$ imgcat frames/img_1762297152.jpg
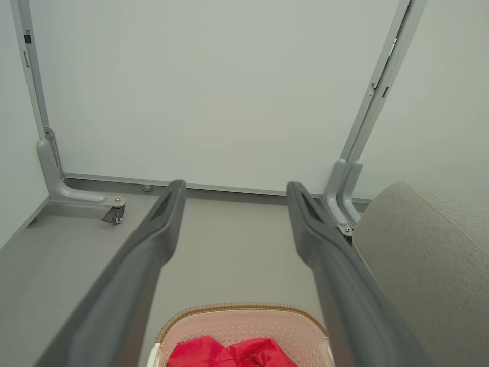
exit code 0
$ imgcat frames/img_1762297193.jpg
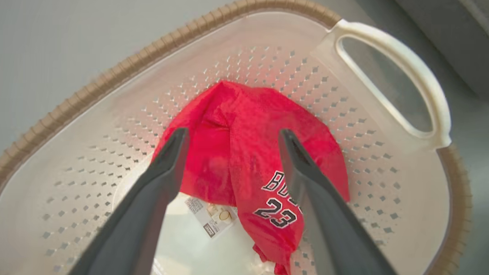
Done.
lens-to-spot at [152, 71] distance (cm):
14.8
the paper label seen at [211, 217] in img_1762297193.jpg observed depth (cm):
28.7
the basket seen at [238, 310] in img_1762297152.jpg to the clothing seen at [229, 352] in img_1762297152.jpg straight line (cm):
9.4
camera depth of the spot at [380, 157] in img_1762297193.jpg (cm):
22.1
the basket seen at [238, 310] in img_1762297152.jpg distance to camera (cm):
45.6
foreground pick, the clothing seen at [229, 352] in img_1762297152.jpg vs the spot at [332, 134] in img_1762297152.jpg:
clothing seen at [229, 352] in img_1762297152.jpg
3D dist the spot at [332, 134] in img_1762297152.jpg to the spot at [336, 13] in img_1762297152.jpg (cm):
34.9
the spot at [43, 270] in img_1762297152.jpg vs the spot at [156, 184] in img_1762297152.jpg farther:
spot at [156, 184] in img_1762297152.jpg
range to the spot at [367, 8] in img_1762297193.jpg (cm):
36.3
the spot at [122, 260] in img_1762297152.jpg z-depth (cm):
7.1
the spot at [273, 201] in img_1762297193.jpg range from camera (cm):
24.5
